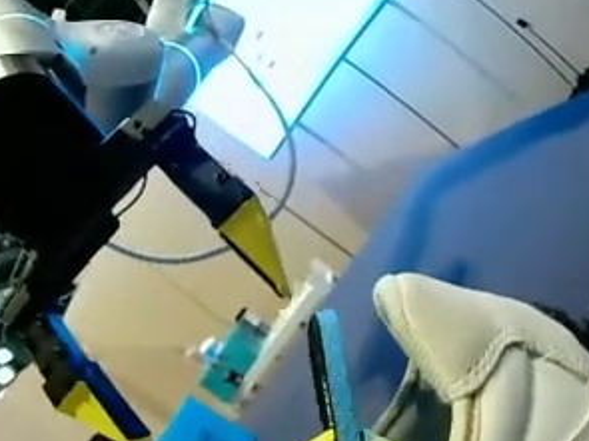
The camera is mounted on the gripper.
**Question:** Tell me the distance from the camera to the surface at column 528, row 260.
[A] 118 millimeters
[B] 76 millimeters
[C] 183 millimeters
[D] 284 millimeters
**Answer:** [D]

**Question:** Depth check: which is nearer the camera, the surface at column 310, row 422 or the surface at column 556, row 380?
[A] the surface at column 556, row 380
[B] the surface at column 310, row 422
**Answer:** [A]

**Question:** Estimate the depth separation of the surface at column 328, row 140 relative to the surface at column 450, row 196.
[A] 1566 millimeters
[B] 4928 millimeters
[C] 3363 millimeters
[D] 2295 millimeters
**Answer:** [A]

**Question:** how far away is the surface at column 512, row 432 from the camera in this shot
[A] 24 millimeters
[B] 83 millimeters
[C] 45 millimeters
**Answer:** [B]

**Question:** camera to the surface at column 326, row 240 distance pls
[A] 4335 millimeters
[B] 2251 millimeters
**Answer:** [B]

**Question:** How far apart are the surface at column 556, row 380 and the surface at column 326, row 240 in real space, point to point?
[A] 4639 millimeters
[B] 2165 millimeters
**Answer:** [B]

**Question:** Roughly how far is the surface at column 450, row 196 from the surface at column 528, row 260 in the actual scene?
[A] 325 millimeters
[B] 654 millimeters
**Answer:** [A]

